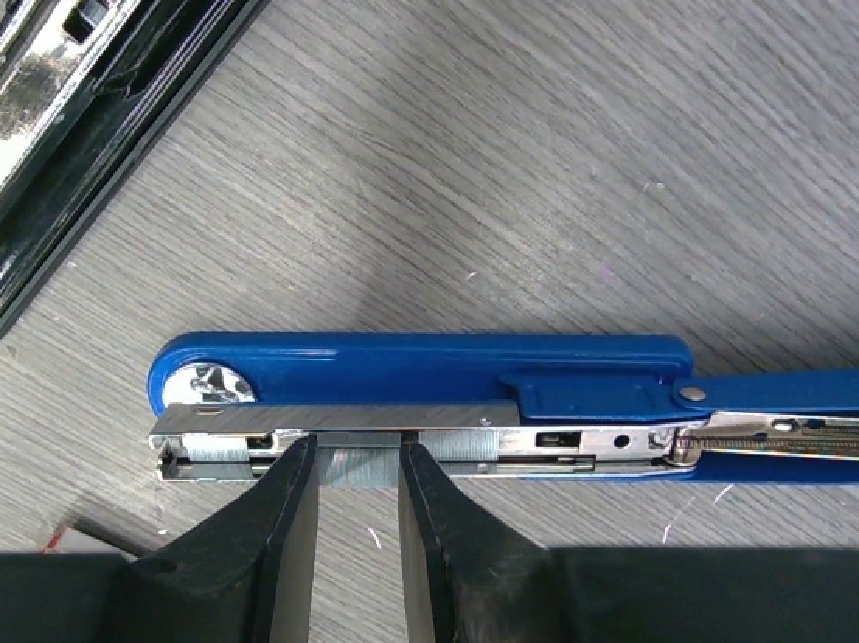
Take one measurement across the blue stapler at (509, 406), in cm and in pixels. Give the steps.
Physical size ≈ 3.8 cm
Edges: (509, 477), (511, 336)
Size in pixels = √((511 − 509)² + (477 − 336)²) = 141 px
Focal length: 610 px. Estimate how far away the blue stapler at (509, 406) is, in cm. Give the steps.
Depth = focal length × physical size ÷ size in pixels = 610 × 3.8 ÷ 141 = 16.4 cm
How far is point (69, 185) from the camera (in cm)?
14.9
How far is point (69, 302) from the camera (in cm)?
17.7
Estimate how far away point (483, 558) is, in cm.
7.6
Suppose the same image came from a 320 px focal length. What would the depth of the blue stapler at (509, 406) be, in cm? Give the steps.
Depth = focal length × physical size ÷ size in pixels = 320 × 3.8 ÷ 141 = 8.6 cm
